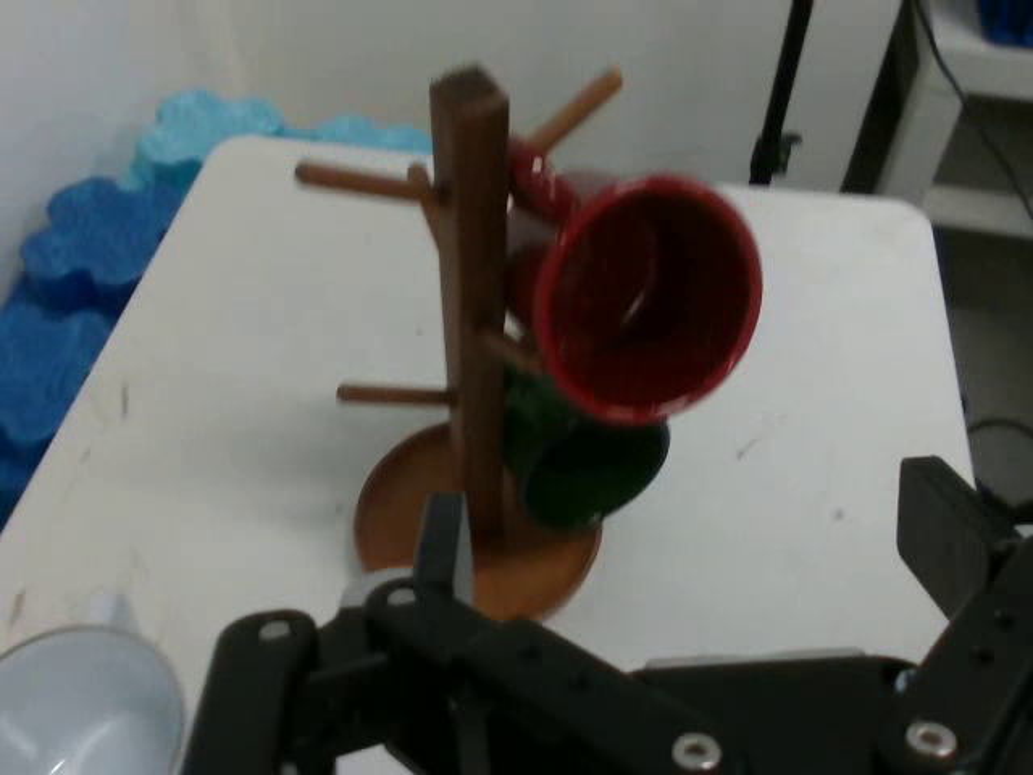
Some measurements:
Question: If this photo were turned upside down, which would then appear lower in it: the brown wooden mug tree or the wooden peg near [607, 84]?
Answer: the wooden peg

Question: Judging sizes from this photo as if everything were the same distance away, would you underestimate or overestimate the size of the wooden peg relative to the brown wooden mug tree?
Answer: overestimate

